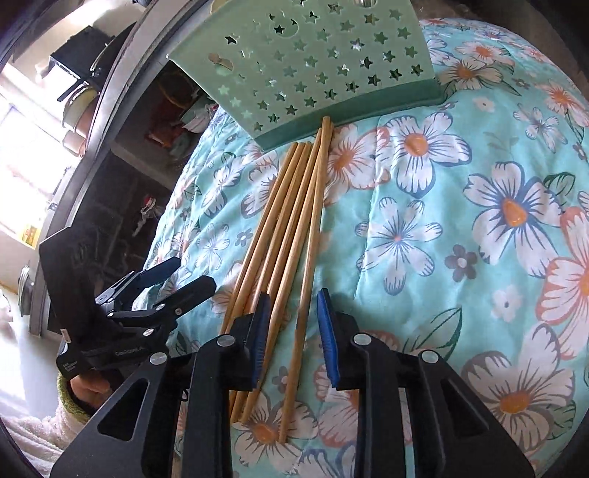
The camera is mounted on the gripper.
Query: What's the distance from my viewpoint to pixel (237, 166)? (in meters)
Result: Approximately 0.237 m.
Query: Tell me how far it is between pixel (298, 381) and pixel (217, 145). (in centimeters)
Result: Approximately 29.5 cm.
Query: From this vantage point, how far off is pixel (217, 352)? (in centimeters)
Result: Approximately 7.1 cm.
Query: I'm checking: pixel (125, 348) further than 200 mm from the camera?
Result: Nope.
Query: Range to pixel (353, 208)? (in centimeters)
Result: Approximately 13.5 cm.
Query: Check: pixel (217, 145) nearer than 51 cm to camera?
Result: Yep.
